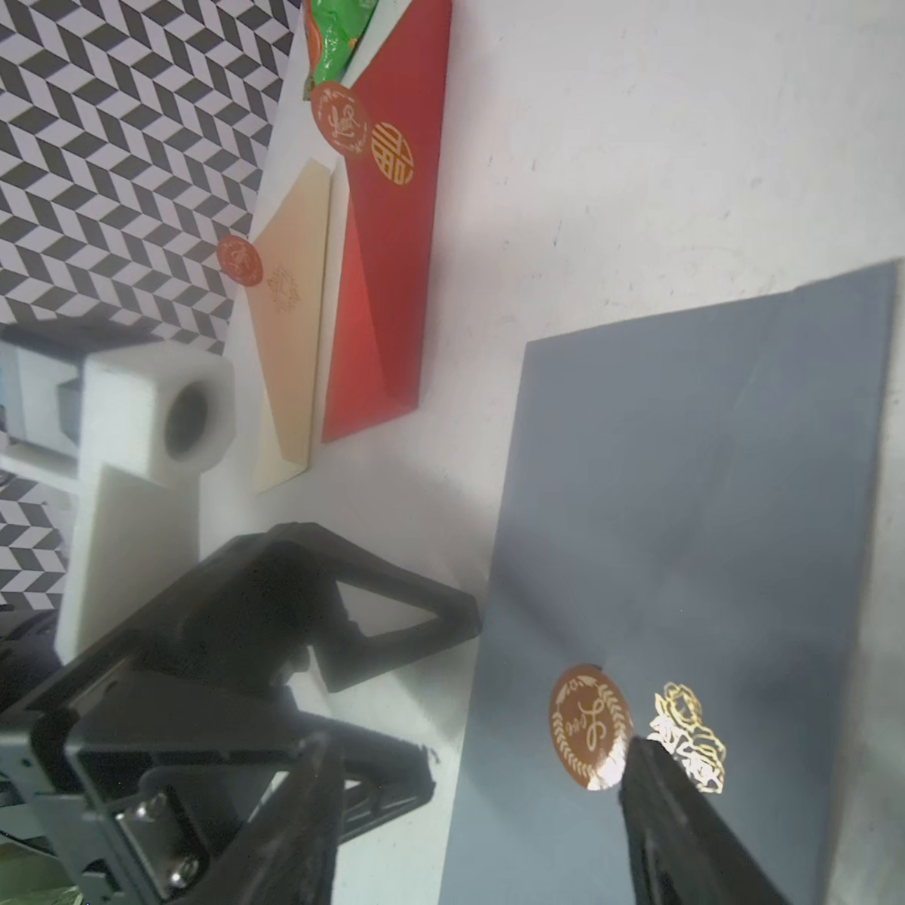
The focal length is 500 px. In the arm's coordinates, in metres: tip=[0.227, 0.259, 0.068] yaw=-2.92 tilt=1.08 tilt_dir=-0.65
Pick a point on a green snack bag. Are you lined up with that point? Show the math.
Green snack bag: pixel (336, 42)
Where the gripper would land if lowered vertically: (630, 727)
Error right in the picture ~ -0.186 m
Error up in the picture ~ 0.403 m
Picture right, in the arm's axes = (cos(yaw), sin(yaw)) = (cos(-2.92), sin(-2.92)) = (-0.976, -0.220)
Picture up, in the arm's axes = (-sin(yaw), cos(yaw)) = (0.220, -0.976)
Move = error right * picture right + error up * picture up = -0.186 * (-0.976, -0.220) + 0.403 * (0.220, -0.976) = (0.270, -0.352) m
New position = tip + move = (0.227, 0.259) + (0.270, -0.352) = (0.497, -0.093) m
Distance to move = sqrt(0.270**2 + (-0.352)**2) = 0.444 m
Lined up (within 0.02 m)? 0.444 >= 0.02, so no
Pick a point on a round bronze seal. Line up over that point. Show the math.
Round bronze seal: pixel (587, 708)
Where the gripper would land if lowered vertically: (630, 727)
Error right in the picture ~ -0.014 m
Error up in the picture ~ 0.003 m
Picture right, in the arm's axes = (cos(yaw), sin(yaw)) = (cos(-2.92), sin(-2.92)) = (-0.976, -0.220)
Picture up, in the arm's axes = (-sin(yaw), cos(yaw)) = (0.220, -0.976)
Move = error right * picture right + error up * picture up = -0.014 * (-0.976, -0.220) + 0.003 * (0.220, -0.976) = (0.014, 0.000) m
New position = tip + move = (0.227, 0.259) + (0.014, 0.000) = (0.241, 0.259) m
Distance to move = sqrt(0.014**2 + 0.000**2) = 0.014 m
Lined up before moving (within 0.02 m)? 0.014 < 0.02, so yes
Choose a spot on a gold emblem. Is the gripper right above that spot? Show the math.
Gold emblem: pixel (683, 733)
Where the gripper would land if lowered vertically: (630, 727)
Error right in the picture ~ 0.014 m
Error up in the picture ~ 0.001 m
Picture right, in the arm's axes = (cos(yaw), sin(yaw)) = (cos(-2.92), sin(-2.92)) = (-0.976, -0.220)
Picture up, in the arm's axes = (-sin(yaw), cos(yaw)) = (0.220, -0.976)
Move = error right * picture right + error up * picture up = 0.014 * (-0.976, -0.220) + 0.001 * (0.220, -0.976) = (-0.013, -0.004) m
New position = tip + move = (0.227, 0.259) + (-0.013, -0.004) = (0.214, 0.255) m
Distance to move = sqrt((-0.013)**2 + (-0.004)**2) = 0.014 m
Lined up (within 0.02 m)? 0.014 < 0.02, so yes
